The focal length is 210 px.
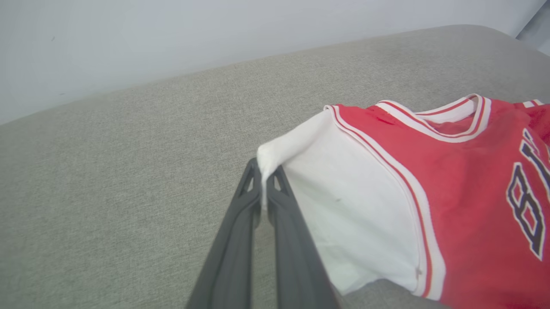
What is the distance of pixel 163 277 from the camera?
0.540 feet

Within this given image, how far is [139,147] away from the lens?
243mm

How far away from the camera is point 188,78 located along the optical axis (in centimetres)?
33.7

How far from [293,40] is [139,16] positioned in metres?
0.328

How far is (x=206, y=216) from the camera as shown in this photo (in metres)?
0.192

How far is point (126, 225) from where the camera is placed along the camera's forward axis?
189mm

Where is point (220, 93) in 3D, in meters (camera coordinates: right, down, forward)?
(-0.075, -0.079, 0.301)

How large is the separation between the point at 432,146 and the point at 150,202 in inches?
11.14

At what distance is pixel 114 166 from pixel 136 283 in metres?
0.128

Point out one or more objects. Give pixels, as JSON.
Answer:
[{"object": "garment", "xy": [387, 189]}]

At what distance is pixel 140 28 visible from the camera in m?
0.396

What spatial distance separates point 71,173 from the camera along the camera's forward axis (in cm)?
22.6

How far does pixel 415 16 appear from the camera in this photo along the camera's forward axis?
57.9 centimetres

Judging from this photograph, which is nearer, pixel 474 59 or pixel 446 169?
pixel 446 169

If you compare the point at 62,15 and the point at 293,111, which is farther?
the point at 62,15

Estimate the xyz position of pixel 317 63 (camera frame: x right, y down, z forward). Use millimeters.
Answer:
(73, -140, 346)

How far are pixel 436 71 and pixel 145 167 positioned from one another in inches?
16.89

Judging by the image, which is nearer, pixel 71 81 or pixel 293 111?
pixel 293 111
